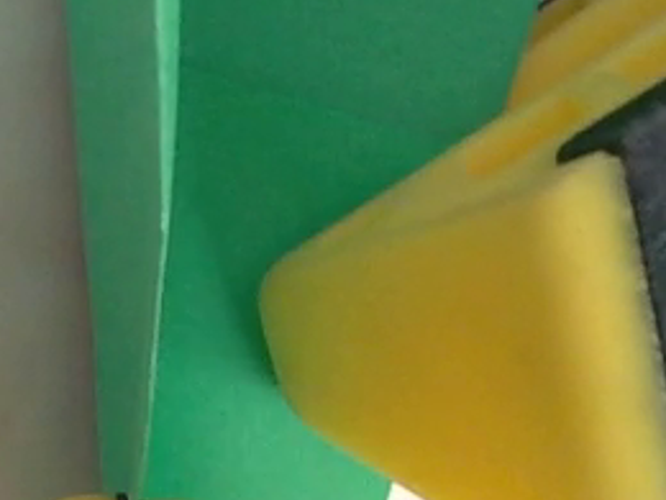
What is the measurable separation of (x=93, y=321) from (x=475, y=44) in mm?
50

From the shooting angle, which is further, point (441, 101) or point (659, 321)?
point (441, 101)

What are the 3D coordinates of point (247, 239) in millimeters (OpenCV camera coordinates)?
(-9, -1, 107)

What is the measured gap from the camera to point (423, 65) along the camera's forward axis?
0.361ft

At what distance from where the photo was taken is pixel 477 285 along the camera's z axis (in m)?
0.077

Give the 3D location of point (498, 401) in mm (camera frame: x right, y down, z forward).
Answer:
(12, 11, 79)

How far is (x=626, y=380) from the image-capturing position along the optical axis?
7.1cm

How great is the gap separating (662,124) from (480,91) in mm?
46

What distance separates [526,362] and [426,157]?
0.039m

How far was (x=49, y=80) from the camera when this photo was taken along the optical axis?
3.93 inches

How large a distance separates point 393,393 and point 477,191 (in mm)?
20

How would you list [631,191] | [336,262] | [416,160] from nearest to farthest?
[631,191], [336,262], [416,160]

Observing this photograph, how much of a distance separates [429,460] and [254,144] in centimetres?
3.8

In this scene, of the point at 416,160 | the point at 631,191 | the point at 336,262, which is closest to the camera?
the point at 631,191

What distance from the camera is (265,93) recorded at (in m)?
0.107

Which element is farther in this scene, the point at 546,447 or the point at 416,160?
the point at 416,160

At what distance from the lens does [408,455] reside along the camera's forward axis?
0.091m

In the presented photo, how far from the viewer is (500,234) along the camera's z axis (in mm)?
73

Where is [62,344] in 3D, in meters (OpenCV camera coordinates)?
(-0.028, 0.010, 0.103)

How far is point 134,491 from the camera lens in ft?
0.282

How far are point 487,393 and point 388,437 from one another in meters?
0.015

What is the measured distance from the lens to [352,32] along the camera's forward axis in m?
0.108

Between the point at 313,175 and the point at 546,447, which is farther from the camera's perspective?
the point at 313,175
